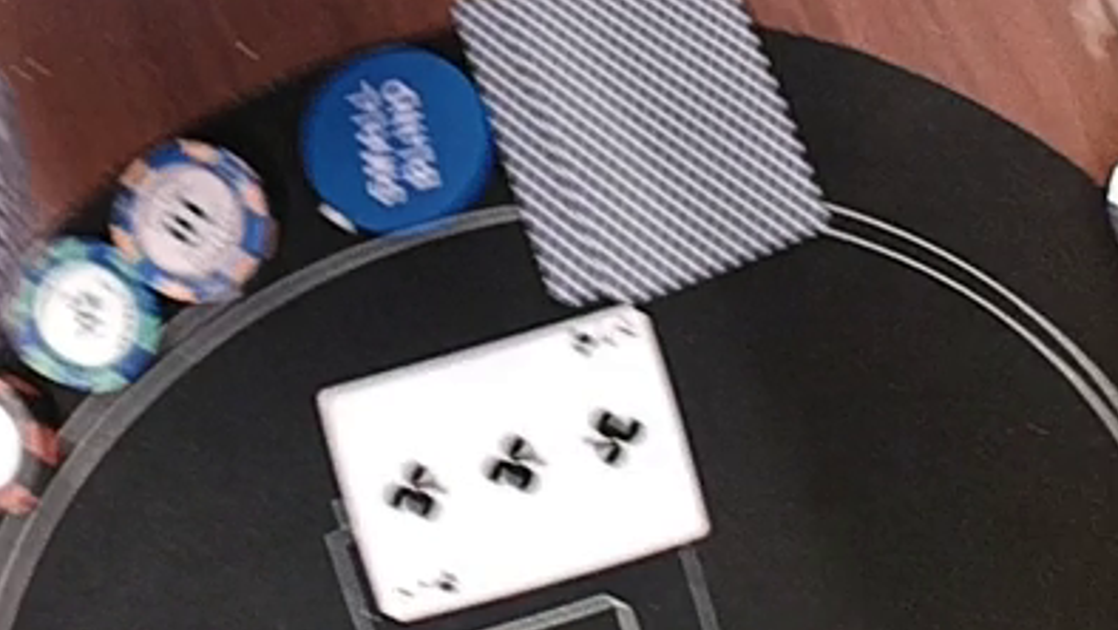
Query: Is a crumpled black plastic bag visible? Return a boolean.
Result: False
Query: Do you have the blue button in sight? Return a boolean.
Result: True
